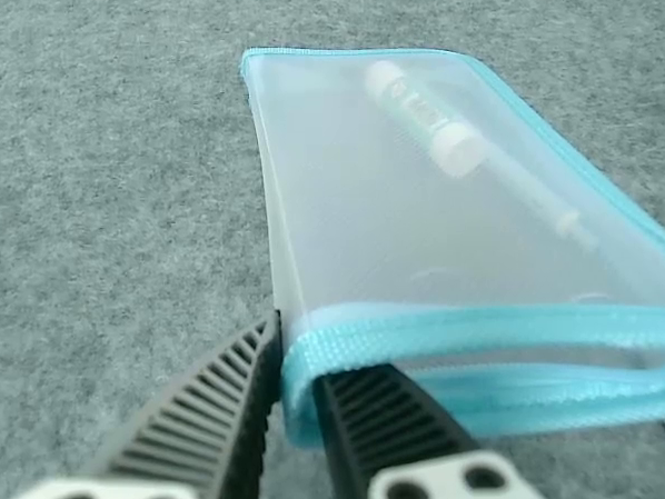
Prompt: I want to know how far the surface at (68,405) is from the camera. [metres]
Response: 0.19 metres

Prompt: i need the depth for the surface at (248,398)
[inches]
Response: 4 inches

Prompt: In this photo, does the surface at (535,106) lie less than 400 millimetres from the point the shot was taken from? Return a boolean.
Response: true

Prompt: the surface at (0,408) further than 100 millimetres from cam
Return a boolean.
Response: true

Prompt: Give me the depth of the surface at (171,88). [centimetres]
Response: 28 centimetres

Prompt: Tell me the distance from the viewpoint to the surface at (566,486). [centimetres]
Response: 17 centimetres

